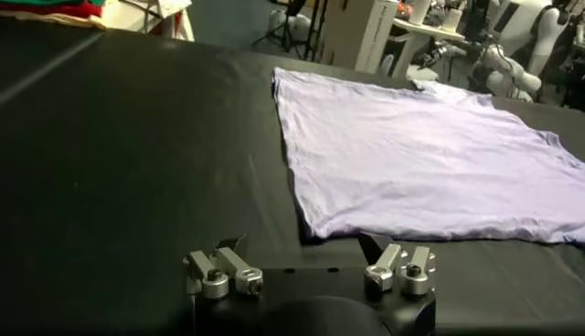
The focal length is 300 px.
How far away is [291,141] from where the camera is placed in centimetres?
39.5

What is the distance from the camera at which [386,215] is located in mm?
315

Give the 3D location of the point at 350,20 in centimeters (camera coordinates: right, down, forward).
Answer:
(28.4, -73.0, 147.2)

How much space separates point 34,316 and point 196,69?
1.387ft

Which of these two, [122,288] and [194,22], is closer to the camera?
[122,288]

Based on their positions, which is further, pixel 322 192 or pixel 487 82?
pixel 487 82

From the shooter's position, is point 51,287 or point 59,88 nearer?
point 51,287

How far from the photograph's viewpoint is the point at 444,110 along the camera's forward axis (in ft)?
1.92

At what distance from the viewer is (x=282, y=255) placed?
255 mm

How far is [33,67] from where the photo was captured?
0.42m

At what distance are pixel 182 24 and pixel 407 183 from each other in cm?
107.4

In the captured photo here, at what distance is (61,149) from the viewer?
0.989ft

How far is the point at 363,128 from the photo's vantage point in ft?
1.52

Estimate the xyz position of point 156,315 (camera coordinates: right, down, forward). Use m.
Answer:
(-0.090, 0.096, 0.196)

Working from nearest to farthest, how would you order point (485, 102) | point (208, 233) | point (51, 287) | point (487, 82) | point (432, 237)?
point (51, 287), point (208, 233), point (432, 237), point (485, 102), point (487, 82)

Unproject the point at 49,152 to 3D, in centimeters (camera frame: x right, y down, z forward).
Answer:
(-24.1, -1.6, 29.4)

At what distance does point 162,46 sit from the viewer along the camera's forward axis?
567 millimetres

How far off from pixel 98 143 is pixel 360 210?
0.29 metres

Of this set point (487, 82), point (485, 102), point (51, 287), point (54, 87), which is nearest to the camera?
point (51, 287)

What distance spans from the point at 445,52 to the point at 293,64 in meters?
2.00

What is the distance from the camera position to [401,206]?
0.33 m

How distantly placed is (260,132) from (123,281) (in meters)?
0.24

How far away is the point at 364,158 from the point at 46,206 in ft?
1.10
